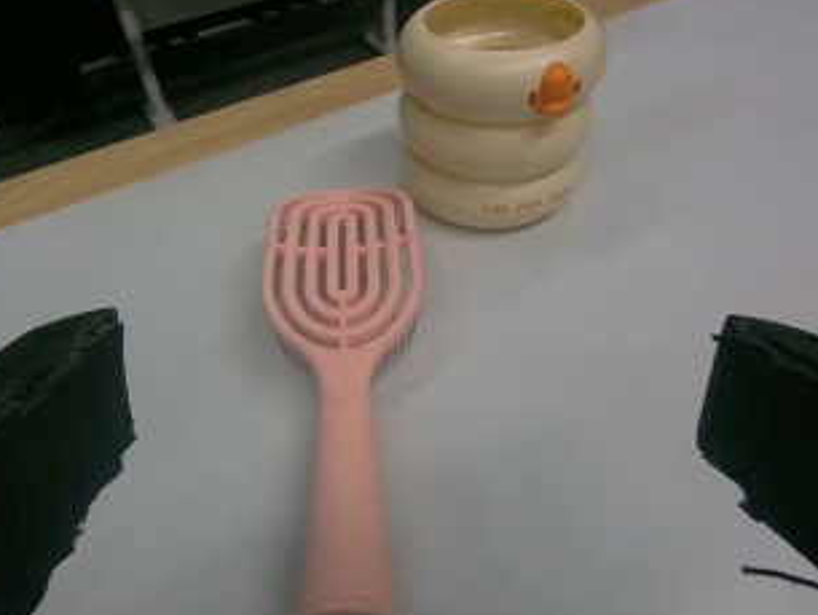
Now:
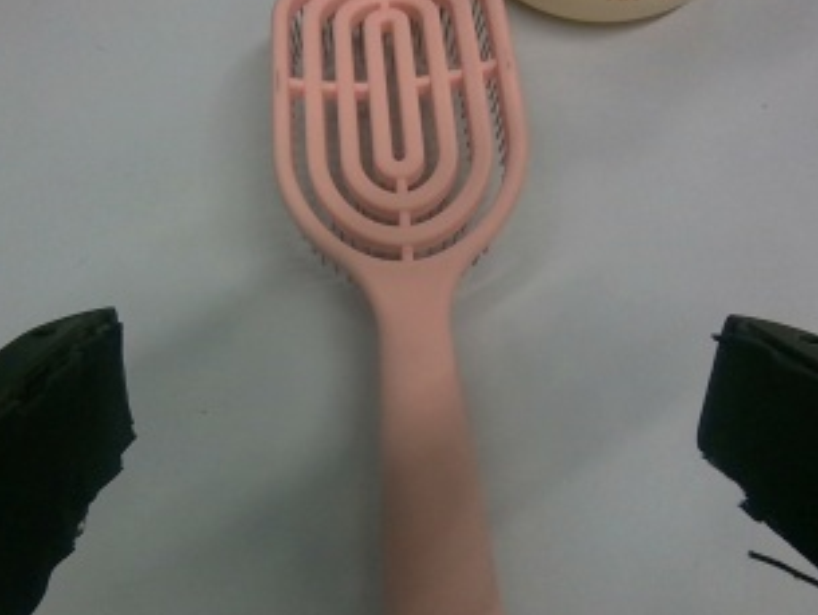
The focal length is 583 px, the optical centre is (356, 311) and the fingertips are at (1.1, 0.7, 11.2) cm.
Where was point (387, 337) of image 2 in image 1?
[325, 395]
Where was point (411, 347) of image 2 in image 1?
[340, 400]
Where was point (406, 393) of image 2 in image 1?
[334, 425]
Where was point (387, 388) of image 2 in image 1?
[322, 426]
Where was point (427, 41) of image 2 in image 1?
[366, 227]
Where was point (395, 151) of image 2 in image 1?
[340, 285]
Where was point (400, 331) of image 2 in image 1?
[334, 390]
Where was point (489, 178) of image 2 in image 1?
[399, 300]
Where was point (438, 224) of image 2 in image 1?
[364, 326]
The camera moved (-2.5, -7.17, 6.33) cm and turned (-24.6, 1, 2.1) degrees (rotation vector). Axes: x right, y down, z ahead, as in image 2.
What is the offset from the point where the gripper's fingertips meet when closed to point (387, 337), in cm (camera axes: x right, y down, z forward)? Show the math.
In image 1: (325, 395)
Lens distortion: small
With the camera's turn undone = (325, 395) rotated by (24.6, -1, -2.1) degrees = (312, 141)
Parallax in y = 141 − 337 = -196 px
Pixels from centre = 141 − 311 = -170 px
Depth = (focal length × move down − pixels from centre × move ahead) ÷ parallax = (583 × (-7.17) − (-170) × 6.33) ÷ (-196) = (-4180.11 − (-1076.1)) ÷ (-196) = -3104.01 ÷ (-196) = 15.8 cm
Right of the camera = (x − centre x) × depth ÷ focal length = (387 − 356) × 15.8 ÷ 583 = 0.8 cm
Down from the camera = (y − centre y) × depth ÷ focal length = (337 − 311) × 15.8 ÷ 583 = 0.7 cm
Offset = (right, down, depth) − fingertips = (0.8, 0.7, 15.8) − (1.1, 0.7, 11.2) = (-0.3, 0.0, 4.6) cm
Between the fingers? no
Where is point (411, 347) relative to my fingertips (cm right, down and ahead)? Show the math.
In image 1: (340, 400)
Lens distortion: small
With the camera's turn undone = (340, 400) rotated by (24.6, -1, -2.1) degrees = (328, 145)
Parallax in y = 145 − 347 = -202 px
Pixels from centre = 145 − 311 = -166 px
Depth = (focal length × move down − pixels from centre × move ahead) ÷ parallax = (583 × (-7.17) − (-166) × 6.33) ÷ (-202) = (-4180.11 − (-1050.78)) ÷ (-202) = -3129.33 ÷ (-202) = 15.5 cm
Right of the camera = (x − centre x) × depth ÷ focal length = (411 − 356) × 15.5 ÷ 583 = 1.5 cm
Down from the camera = (y − centre y) × depth ÷ focal length = (347 − 311) × 15.5 ÷ 583 = 1.0 cm
Offset = (right, down, depth) − fingertips = (1.5, 1.0, 15.5) − (1.1, 0.7, 11.2) = (0.4, 0.3, 4.3) cm
Between the fingers? no
